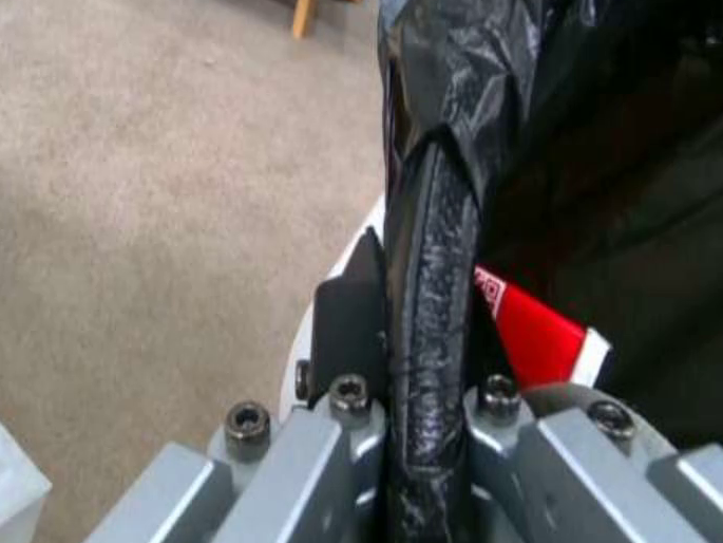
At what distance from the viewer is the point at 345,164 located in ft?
3.852

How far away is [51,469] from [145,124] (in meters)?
0.577

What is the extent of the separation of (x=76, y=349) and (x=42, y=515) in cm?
17.5

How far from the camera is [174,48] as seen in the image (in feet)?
3.926

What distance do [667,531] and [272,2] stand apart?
1.666 meters

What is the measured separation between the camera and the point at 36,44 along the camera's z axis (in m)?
1.011

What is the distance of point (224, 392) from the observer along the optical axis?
0.703 m

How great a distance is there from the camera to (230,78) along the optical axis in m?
1.212

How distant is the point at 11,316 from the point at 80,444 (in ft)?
0.575

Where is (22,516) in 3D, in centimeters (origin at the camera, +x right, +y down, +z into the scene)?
(-21.0, 11.3, 30.9)

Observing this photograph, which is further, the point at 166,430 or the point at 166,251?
the point at 166,251

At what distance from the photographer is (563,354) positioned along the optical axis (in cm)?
15.6

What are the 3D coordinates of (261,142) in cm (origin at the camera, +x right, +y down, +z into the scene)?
(-21.7, -20.9, 110.1)

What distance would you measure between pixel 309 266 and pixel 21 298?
0.441 meters

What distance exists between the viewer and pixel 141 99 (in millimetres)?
1030

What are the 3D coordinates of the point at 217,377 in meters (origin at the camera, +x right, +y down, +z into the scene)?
(-0.202, 0.111, 0.713)

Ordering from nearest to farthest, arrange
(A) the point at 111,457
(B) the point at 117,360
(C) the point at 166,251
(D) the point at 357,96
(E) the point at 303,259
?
1. (A) the point at 111,457
2. (B) the point at 117,360
3. (C) the point at 166,251
4. (E) the point at 303,259
5. (D) the point at 357,96

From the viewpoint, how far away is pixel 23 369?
0.617 meters

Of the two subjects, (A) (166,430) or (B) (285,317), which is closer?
(A) (166,430)

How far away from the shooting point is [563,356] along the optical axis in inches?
6.11

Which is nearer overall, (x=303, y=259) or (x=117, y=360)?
(x=117, y=360)

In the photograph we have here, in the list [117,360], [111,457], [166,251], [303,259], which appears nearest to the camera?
[111,457]

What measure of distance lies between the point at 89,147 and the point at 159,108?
0.183 metres
